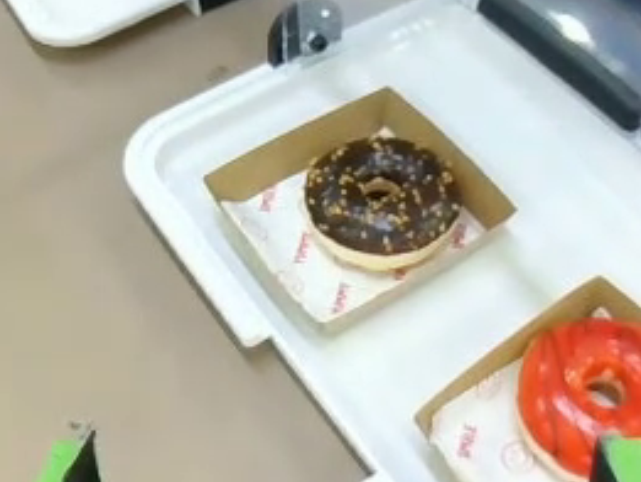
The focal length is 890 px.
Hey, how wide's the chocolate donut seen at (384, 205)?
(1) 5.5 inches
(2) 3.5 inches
2
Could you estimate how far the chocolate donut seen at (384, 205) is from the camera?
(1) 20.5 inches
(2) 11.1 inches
1
